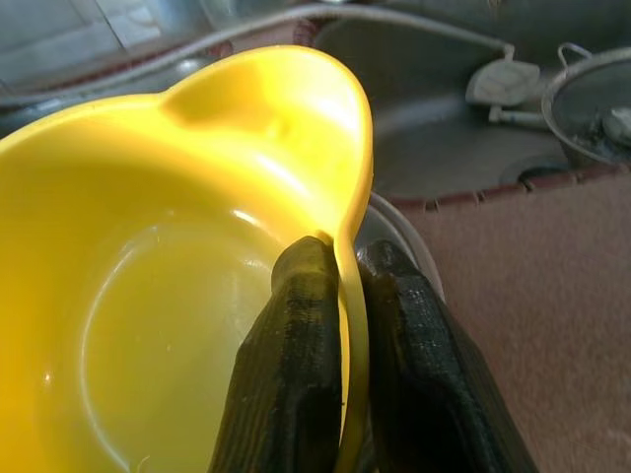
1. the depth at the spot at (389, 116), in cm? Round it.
Roughly 48 centimetres
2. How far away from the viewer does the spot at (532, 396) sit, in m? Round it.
Roughly 0.12 metres
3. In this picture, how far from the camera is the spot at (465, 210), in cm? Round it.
Roughly 17 centimetres
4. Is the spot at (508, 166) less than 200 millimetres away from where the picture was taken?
No
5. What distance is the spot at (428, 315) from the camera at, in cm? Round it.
Roughly 6 centimetres
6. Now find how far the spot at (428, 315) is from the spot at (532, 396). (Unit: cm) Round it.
Roughly 8 centimetres
